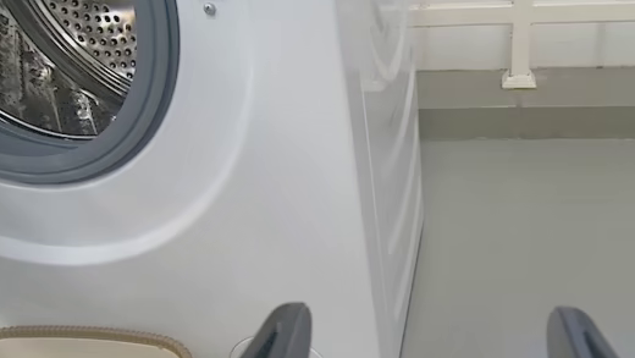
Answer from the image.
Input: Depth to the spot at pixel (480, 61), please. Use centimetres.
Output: approximately 130.5 centimetres
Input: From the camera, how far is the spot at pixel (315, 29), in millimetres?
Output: approximately 428 millimetres
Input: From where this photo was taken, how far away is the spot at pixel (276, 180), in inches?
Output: approximately 19.5 inches
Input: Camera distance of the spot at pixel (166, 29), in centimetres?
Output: approximately 47.3 centimetres
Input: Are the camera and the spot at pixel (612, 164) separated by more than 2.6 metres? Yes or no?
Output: no
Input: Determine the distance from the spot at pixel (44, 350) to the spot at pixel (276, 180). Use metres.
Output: approximately 0.338 metres
